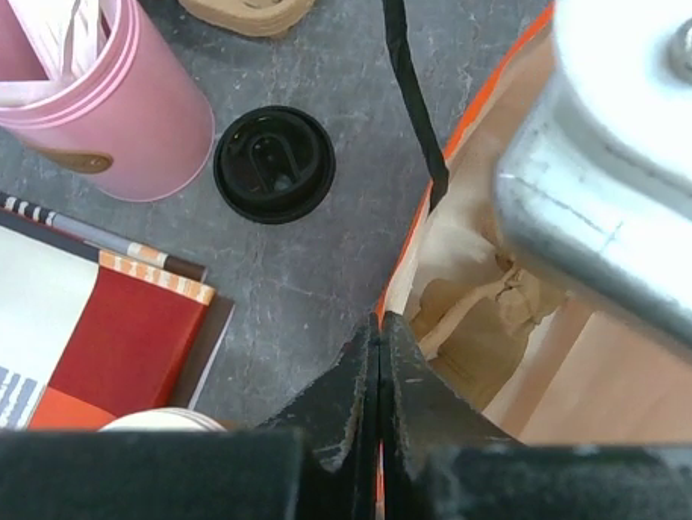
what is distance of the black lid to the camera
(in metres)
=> 0.428
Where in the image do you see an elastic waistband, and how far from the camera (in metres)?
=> not in view
